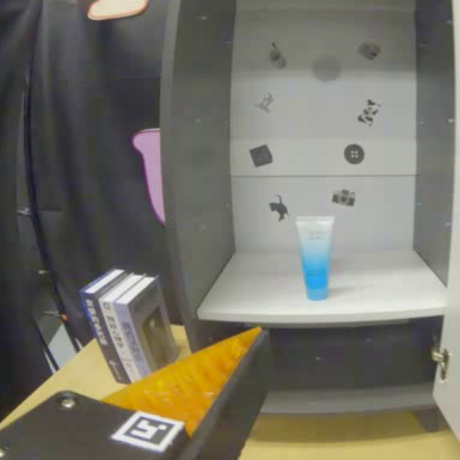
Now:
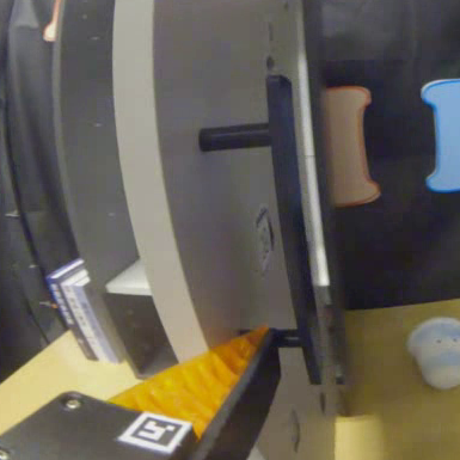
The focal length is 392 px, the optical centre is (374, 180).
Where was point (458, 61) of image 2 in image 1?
out of view
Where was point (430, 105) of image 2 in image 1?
out of view
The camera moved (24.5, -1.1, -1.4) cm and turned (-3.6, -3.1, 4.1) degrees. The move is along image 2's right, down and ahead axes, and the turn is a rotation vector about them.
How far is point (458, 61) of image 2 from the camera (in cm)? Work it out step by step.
In image 1: out of view, so can't triangulate
Estimated depth ≈ 84.4 cm
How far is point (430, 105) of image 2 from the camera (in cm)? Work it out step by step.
In image 1: out of view, so can't triangulate
Estimated depth ≈ 86.2 cm
